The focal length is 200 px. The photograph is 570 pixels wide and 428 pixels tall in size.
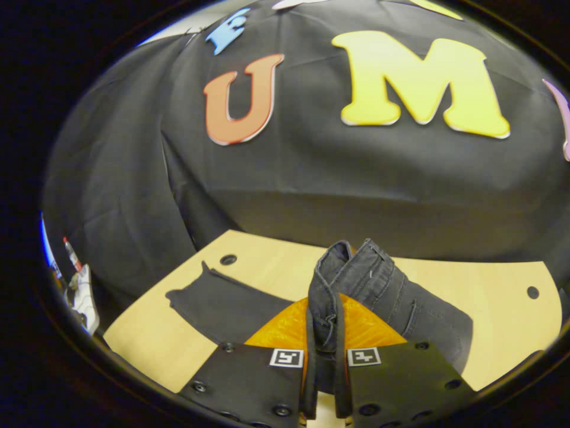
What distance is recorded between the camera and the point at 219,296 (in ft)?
1.23

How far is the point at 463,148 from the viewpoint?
0.21 meters

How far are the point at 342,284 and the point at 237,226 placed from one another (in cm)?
56.6

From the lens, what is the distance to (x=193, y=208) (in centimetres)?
72.1

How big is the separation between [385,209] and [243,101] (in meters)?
0.47

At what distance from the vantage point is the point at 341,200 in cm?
40.1

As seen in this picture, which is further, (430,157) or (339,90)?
(339,90)

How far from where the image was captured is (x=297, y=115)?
1.197 ft

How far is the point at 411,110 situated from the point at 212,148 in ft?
1.74

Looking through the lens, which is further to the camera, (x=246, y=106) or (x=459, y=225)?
(x=246, y=106)

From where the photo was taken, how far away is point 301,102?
349 millimetres

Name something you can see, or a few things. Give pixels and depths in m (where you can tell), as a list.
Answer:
- waist (351,261): 0.158 m
- wooden counter (494,310)

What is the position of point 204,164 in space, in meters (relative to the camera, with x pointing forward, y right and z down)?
(0.566, -0.270, -0.181)

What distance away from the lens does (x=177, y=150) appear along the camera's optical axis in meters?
0.59

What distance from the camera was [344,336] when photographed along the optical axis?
0.07 m

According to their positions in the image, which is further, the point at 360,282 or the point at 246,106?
the point at 246,106

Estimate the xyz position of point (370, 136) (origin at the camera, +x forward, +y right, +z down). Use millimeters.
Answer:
(312, 158, -174)

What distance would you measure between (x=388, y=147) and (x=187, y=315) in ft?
1.88
